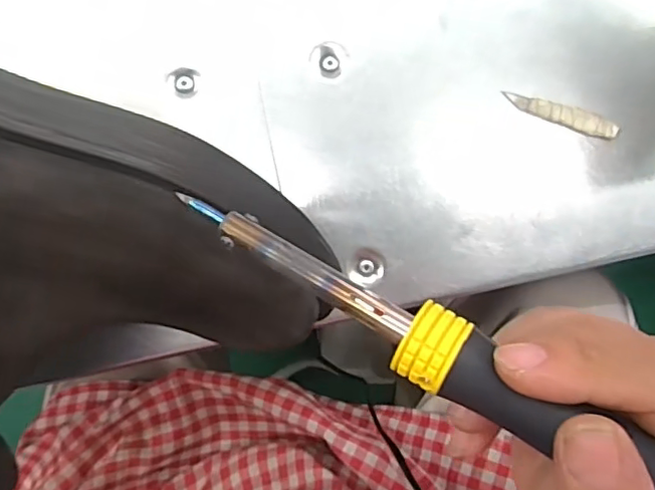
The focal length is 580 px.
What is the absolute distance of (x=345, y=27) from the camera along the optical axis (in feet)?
1.145

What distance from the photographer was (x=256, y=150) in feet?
1.126

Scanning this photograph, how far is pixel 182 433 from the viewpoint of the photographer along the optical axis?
482 mm

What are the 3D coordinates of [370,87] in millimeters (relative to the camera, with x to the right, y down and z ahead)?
(27, -96, 347)

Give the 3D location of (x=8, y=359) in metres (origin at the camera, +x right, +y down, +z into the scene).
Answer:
(-0.106, 0.038, 0.207)

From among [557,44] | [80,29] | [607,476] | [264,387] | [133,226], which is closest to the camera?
[607,476]

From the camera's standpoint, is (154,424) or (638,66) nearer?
(638,66)

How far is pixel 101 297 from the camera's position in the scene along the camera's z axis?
22.0 cm

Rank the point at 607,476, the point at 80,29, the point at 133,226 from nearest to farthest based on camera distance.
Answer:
the point at 607,476
the point at 133,226
the point at 80,29

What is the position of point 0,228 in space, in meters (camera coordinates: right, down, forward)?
(-0.100, -0.006, 0.187)

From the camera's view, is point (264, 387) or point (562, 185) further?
point (264, 387)

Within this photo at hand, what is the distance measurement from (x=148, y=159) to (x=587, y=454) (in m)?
0.167

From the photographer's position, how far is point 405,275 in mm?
349

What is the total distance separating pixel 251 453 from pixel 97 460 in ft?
0.404

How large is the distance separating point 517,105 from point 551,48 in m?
0.044

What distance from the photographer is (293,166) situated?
346 mm

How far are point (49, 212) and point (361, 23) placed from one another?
22.9 centimetres

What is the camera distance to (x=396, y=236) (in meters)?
0.347

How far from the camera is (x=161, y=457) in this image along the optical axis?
47.5 cm

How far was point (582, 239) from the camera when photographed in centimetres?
35.5

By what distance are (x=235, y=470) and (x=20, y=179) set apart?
335 mm

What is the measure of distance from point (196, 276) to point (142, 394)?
11.32 inches

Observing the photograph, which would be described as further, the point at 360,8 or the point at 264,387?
the point at 264,387
